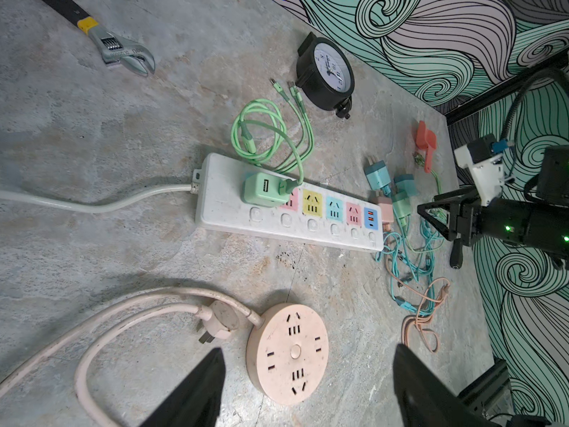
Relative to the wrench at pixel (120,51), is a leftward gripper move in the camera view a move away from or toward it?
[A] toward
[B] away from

A

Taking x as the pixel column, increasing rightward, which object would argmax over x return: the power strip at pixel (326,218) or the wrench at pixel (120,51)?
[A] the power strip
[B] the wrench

A

